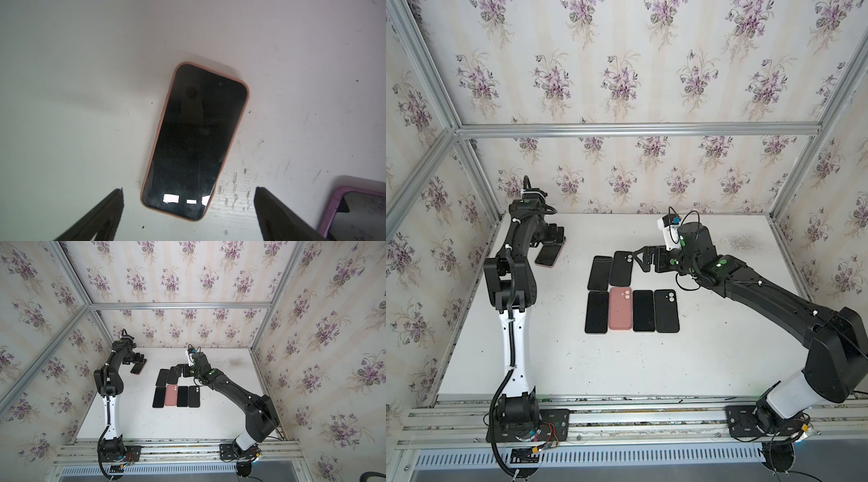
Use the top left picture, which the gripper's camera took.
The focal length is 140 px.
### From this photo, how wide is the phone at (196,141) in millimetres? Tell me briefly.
roughly 75mm

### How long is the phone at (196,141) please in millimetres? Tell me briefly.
Maybe 149mm.

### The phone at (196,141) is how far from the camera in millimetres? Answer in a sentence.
I'd say 138mm.

